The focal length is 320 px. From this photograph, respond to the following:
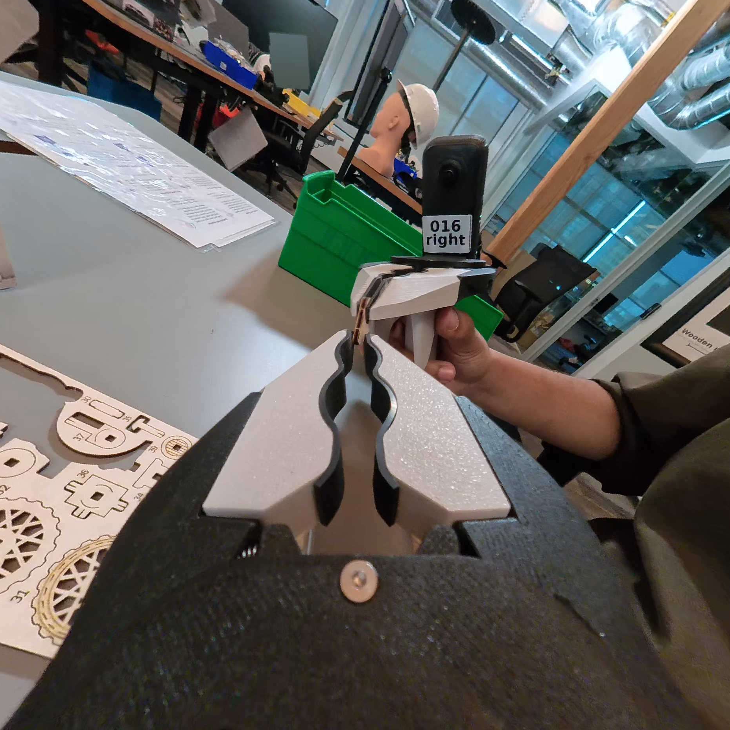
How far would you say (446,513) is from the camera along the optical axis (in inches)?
2.53

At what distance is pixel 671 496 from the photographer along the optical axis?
0.263 meters

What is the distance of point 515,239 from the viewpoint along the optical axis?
253.8 cm

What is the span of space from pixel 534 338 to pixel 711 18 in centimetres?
269.1

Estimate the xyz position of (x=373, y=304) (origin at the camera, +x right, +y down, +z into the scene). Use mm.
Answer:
(4, -27, 141)

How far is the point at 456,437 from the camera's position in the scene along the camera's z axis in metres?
0.081

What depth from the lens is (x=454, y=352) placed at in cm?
26.2

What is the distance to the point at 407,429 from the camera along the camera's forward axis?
3.29 inches

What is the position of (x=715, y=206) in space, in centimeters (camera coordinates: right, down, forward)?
(378.1, -170.5, 341.4)

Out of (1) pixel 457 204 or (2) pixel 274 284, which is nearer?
(1) pixel 457 204

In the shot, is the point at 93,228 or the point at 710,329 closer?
the point at 93,228

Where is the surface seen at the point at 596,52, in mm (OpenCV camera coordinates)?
(2341, -3152, 3194)

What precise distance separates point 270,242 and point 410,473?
1.396ft

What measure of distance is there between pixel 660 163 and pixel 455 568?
17.724ft

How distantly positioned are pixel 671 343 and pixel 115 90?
3.288 metres

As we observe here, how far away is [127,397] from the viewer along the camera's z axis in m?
0.170

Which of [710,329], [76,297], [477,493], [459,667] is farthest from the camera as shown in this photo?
[710,329]

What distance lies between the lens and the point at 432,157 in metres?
0.227

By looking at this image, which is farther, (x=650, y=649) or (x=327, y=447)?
(x=327, y=447)

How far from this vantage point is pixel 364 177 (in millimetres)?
1572

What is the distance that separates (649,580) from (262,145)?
3266mm

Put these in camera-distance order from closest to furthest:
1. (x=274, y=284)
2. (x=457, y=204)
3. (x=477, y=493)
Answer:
(x=477, y=493) → (x=457, y=204) → (x=274, y=284)

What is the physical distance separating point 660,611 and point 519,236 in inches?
110.10
